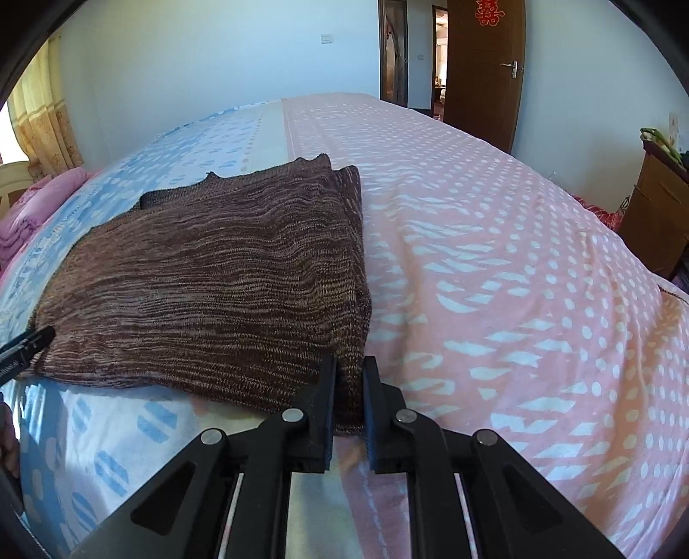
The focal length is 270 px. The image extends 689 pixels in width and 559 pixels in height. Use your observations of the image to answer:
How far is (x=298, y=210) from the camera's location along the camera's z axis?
201mm

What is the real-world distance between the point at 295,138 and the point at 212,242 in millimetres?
318

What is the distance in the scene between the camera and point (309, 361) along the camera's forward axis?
12.3 cm

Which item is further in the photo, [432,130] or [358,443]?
[432,130]

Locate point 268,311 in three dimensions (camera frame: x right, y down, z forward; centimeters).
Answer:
(-4.4, 0.9, 14.4)

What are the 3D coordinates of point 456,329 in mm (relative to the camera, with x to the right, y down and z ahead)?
(60, 18, 135)

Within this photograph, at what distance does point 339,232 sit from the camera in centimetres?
17.7

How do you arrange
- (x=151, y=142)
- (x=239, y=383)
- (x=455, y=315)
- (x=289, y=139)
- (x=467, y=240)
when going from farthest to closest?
(x=151, y=142)
(x=289, y=139)
(x=467, y=240)
(x=455, y=315)
(x=239, y=383)

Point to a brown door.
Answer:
[487, 65]

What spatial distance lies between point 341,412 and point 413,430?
0.043m

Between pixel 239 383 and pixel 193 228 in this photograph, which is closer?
pixel 239 383

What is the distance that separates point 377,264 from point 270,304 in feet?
0.245

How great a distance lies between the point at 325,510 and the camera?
8.3 cm

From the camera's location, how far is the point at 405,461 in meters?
0.063

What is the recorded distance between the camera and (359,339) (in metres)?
0.125

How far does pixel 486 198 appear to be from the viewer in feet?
0.760

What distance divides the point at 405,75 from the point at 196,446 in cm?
439.3

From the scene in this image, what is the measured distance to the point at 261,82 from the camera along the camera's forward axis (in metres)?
1.478

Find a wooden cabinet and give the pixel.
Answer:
(659, 207)
